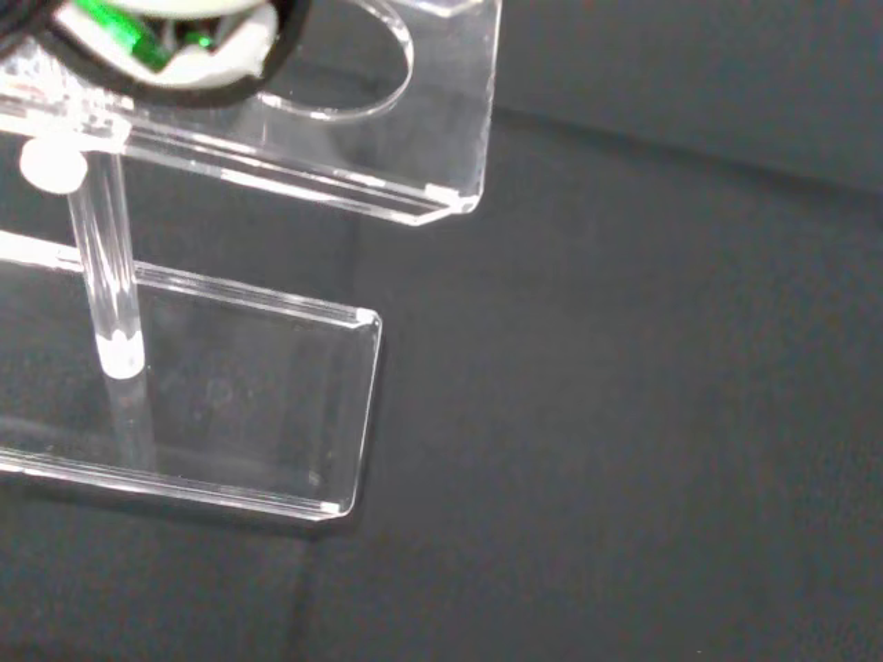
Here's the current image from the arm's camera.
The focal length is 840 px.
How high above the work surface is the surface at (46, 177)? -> Its height is 15.2 cm.
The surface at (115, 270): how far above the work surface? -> Its height is 8.1 cm.
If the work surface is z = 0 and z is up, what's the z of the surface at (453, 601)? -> Its height is 0.0 cm.
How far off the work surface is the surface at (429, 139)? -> It's 18.8 cm up.
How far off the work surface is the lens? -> It's 32.5 cm up.
